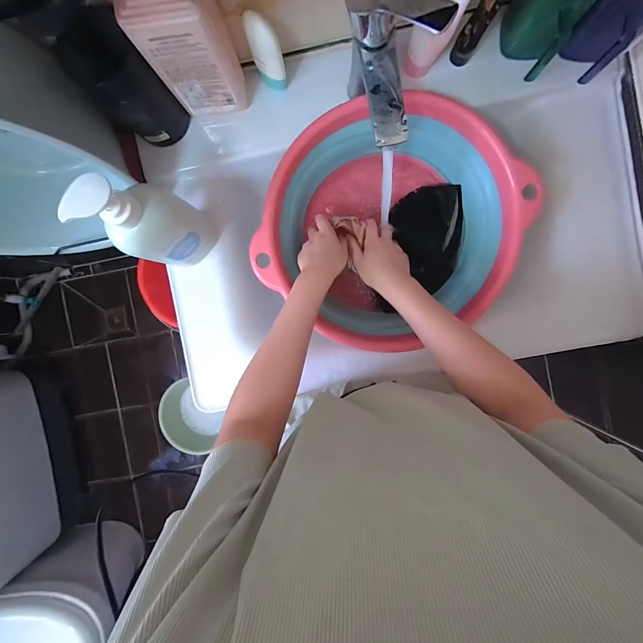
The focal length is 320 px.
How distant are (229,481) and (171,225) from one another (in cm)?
28.8

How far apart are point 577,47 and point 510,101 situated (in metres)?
0.085

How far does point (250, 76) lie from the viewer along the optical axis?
452 millimetres

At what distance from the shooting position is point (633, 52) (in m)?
0.422

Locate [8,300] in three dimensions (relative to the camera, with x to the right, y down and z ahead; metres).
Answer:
(-1.297, -0.090, 1.298)

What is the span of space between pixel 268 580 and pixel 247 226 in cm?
47.5

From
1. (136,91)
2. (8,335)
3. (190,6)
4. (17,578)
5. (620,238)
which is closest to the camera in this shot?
(190,6)

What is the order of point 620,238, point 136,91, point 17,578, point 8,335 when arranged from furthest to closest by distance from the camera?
point 8,335 > point 17,578 > point 620,238 > point 136,91

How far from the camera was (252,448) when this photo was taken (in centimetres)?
31.3

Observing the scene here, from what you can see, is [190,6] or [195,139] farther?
[195,139]

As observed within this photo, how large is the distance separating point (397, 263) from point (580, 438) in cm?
27.8

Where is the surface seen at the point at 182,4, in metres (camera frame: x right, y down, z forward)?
(-0.132, -0.301, 0.290)

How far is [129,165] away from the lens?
47.2cm

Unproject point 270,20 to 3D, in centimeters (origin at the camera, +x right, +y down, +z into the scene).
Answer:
(-6.2, -36.6, 37.4)

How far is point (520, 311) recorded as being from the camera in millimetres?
491

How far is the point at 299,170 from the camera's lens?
461 mm

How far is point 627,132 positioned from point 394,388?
50.0cm

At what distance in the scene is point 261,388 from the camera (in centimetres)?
36.4

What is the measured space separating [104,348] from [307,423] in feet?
4.873

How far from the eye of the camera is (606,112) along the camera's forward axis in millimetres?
456

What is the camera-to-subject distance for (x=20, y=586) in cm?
117.9

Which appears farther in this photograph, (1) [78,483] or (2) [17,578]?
(1) [78,483]

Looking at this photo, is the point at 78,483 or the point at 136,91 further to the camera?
the point at 78,483
